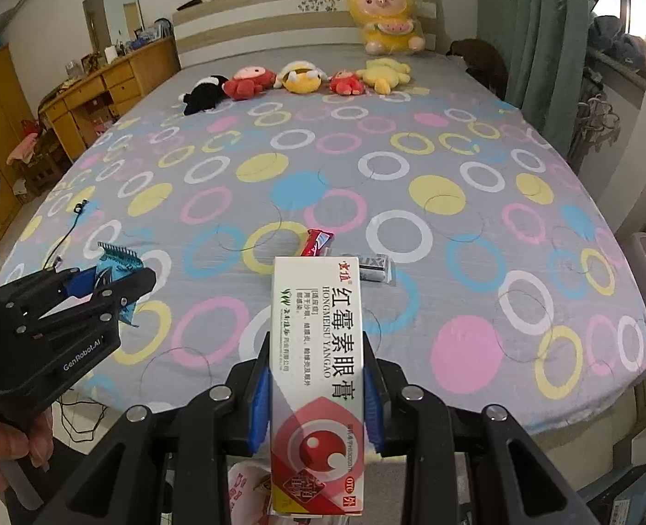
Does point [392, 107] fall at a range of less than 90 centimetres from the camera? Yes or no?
Yes.
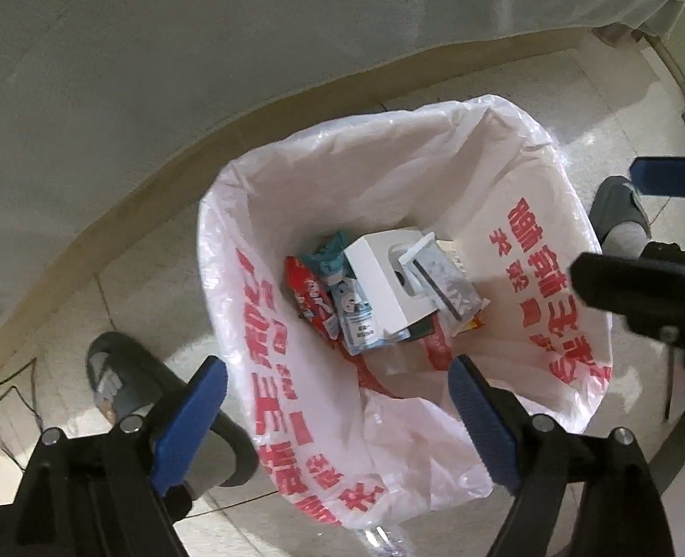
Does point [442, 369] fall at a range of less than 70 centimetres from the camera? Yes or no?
Yes.
